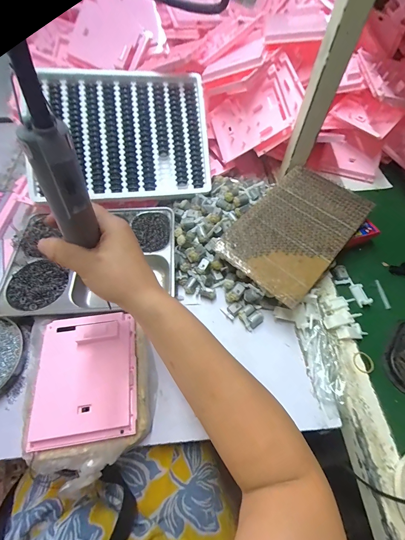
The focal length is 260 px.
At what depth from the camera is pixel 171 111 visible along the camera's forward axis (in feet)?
1.779

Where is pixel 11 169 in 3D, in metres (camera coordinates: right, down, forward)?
(-0.451, -0.236, 0.621)

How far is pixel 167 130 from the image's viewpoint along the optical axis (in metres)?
0.538

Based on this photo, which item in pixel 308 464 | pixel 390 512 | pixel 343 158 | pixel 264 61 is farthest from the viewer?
pixel 343 158

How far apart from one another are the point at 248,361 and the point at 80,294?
11.80 inches

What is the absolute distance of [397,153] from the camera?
615mm

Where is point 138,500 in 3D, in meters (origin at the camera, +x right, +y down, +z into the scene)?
(-0.090, 0.325, 0.372)

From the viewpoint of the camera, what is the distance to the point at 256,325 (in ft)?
1.429

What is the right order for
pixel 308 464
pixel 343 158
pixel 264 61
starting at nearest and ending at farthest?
pixel 308 464 < pixel 264 61 < pixel 343 158

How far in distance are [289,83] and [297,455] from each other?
63.0cm

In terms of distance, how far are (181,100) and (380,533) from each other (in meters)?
0.755

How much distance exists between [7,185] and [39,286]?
30.8cm

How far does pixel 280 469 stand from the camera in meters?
0.229

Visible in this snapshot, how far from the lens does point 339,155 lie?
616 millimetres

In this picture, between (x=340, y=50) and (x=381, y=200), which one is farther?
(x=381, y=200)

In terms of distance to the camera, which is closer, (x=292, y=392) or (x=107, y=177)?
(x=292, y=392)

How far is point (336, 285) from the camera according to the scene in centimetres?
47.3

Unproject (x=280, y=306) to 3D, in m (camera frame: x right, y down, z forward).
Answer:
(0.133, 0.061, 0.446)

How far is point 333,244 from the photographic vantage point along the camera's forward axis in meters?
0.447

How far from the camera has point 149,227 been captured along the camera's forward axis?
1.607 feet

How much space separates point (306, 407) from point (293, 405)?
0.018 meters

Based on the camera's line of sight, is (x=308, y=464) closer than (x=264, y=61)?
Yes

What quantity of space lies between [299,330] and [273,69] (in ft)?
1.622
